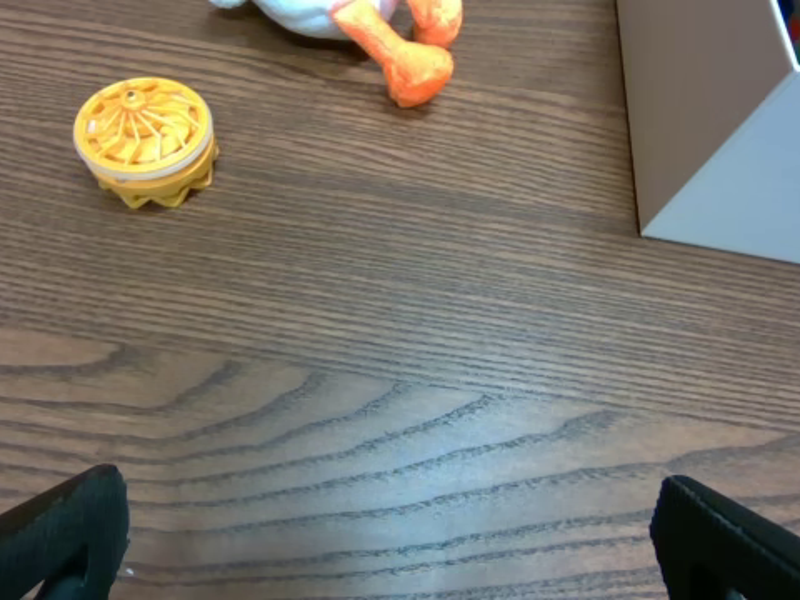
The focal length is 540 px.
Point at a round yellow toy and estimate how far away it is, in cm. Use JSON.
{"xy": [145, 142], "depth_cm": 20.2}
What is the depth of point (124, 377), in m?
0.188
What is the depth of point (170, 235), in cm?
21.4
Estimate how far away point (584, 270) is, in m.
0.231
